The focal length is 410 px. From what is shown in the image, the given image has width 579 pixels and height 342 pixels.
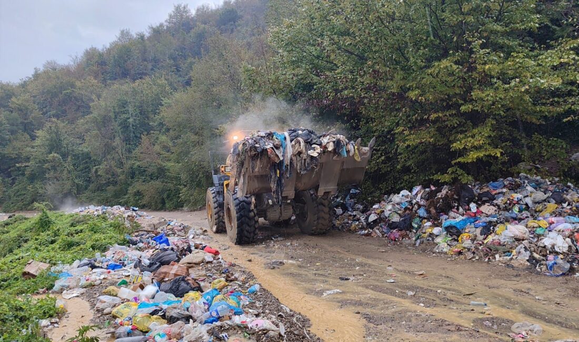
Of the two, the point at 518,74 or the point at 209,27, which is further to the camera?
the point at 209,27

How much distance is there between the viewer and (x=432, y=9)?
8898 millimetres

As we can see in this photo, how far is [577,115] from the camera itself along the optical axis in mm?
9516

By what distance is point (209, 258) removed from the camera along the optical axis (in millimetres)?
7648

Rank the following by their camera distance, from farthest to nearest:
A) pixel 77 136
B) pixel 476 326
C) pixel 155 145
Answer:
1. pixel 77 136
2. pixel 155 145
3. pixel 476 326

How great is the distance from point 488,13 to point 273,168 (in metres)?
5.72

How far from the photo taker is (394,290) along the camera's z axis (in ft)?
19.4

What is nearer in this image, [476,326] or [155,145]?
[476,326]

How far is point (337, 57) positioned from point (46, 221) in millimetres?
10504

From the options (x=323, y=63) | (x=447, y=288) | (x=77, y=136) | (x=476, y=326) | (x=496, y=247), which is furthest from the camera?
(x=77, y=136)

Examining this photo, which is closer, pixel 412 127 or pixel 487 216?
pixel 487 216

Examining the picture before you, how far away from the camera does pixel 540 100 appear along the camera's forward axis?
892cm

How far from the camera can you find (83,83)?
54688 mm

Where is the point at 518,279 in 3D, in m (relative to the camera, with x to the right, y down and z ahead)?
(3.47, 1.64, 6.22)

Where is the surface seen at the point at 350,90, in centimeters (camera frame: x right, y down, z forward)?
(164, -218, 1109)

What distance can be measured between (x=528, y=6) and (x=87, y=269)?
1013 centimetres

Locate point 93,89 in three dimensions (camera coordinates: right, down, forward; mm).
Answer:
(-25192, -10516, 52812)

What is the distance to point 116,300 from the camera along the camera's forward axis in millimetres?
5352

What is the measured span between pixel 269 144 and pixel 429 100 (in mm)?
3793

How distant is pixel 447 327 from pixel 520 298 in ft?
5.11

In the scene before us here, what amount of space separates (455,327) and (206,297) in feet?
9.73

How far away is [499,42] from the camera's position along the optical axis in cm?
884

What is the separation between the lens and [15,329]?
4.55m
